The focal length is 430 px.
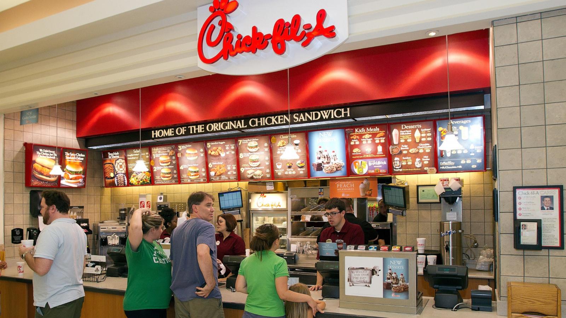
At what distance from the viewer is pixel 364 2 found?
3.35 metres

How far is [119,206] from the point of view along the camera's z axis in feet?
26.1

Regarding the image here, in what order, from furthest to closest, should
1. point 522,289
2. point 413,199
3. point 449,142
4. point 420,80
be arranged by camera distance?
point 413,199 → point 420,80 → point 449,142 → point 522,289

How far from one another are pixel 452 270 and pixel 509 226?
1.67 feet

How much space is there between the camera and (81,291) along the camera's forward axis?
3.48 m

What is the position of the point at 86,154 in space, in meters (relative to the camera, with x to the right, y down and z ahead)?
(-3.42, -0.08, 7.45)

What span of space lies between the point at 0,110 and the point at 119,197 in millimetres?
2780

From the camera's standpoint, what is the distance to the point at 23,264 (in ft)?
17.0

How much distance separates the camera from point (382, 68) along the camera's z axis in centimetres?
504

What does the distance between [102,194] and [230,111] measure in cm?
356

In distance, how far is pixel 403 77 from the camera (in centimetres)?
494

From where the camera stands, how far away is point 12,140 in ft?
20.9

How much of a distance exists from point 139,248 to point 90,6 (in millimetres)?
2493

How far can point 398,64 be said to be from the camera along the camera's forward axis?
196 inches

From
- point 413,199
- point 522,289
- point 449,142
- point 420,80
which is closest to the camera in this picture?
point 522,289

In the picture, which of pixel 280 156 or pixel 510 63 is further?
pixel 280 156

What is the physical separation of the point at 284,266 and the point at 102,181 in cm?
608

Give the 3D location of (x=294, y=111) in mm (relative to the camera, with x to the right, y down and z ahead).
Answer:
(158, -628, 5684)

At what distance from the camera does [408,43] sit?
4.92m

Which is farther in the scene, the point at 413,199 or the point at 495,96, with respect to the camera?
the point at 413,199

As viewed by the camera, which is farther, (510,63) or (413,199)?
(413,199)

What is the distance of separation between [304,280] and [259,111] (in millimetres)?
2277

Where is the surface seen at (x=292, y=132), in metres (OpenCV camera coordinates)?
(0.13, -0.39, 6.18)
